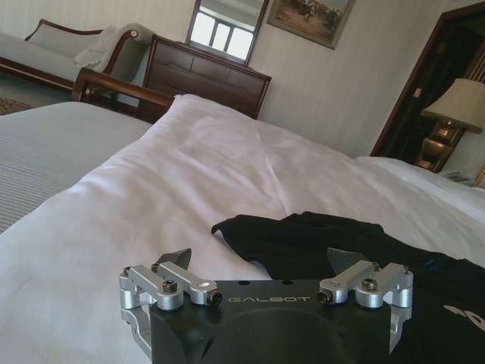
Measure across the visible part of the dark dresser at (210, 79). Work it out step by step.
Physical size ~ 111.7 cm
Endpoints: (148, 61), (264, 95)
Size in pixels = sqrt((264 - 148)**2 + (95 - 61)**2) = 121 px
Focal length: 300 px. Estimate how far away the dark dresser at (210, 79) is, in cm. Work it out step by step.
Depth = focal length * physical size / size in pixels = 300 * 111.7 / 121 = 276.9 cm
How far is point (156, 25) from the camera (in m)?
3.040
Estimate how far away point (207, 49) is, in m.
3.127
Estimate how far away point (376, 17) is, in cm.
314.8
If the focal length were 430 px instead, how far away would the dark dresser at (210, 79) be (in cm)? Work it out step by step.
Depth = focal length * physical size / size in pixels = 430 * 111.7 / 121 = 397.0 cm
